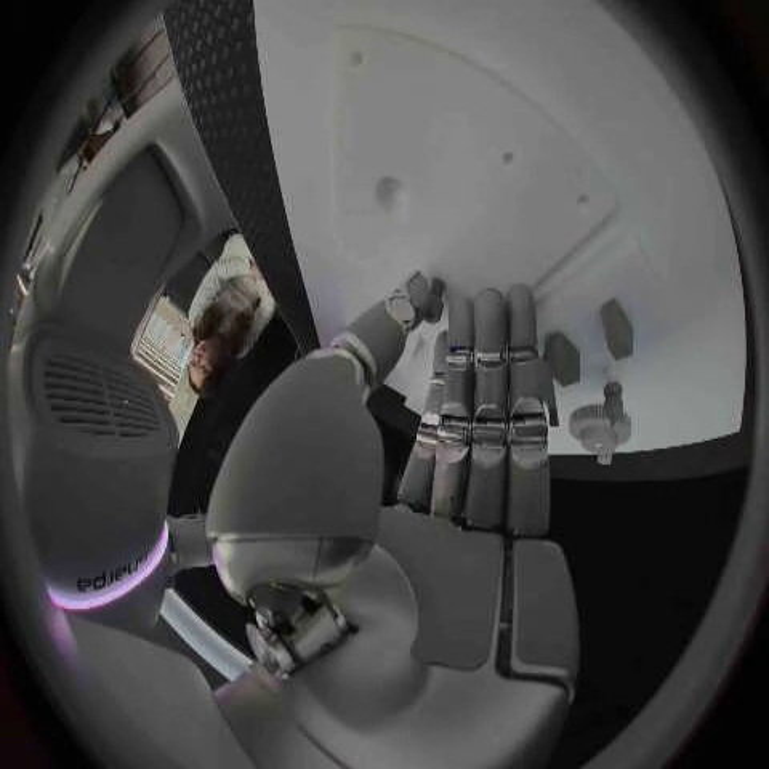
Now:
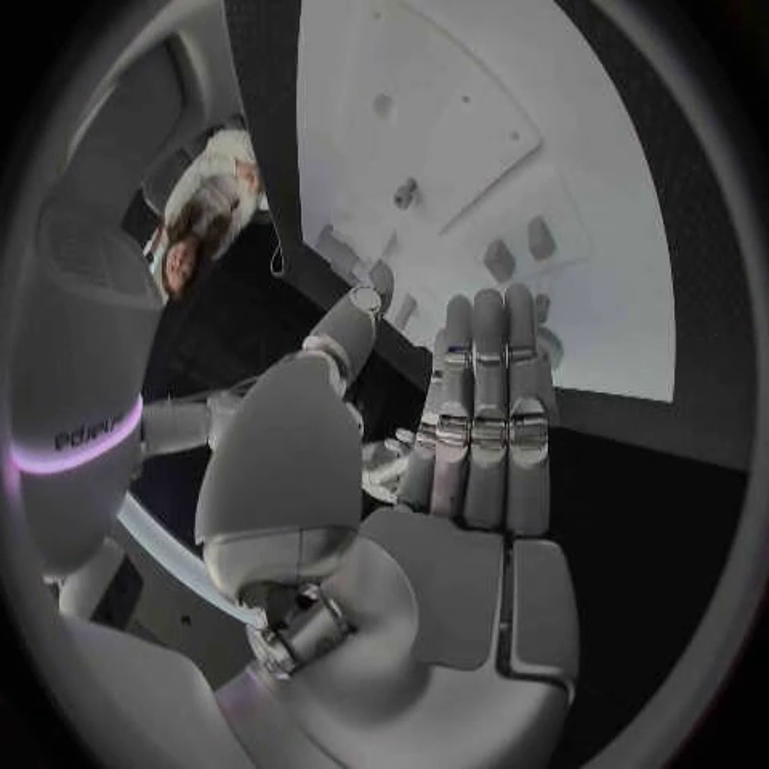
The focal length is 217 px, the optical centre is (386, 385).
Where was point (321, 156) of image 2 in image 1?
[325, 263]
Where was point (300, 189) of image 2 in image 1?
[309, 299]
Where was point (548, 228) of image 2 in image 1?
[625, 312]
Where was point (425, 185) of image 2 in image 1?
[459, 282]
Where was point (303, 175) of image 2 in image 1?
[310, 284]
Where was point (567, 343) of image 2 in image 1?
[636, 417]
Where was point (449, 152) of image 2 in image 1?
[491, 237]
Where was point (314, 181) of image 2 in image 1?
[323, 290]
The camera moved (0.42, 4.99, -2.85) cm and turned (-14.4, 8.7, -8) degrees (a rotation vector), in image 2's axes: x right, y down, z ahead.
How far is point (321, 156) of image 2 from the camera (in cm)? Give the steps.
Match in image 1: (325, 263)
Lens distortion: too large to triangulate
Depth: about 15.4 cm
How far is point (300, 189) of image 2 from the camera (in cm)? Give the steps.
Match in image 1: (309, 299)
Lens distortion: too large to triangulate
Depth: about 21.4 cm
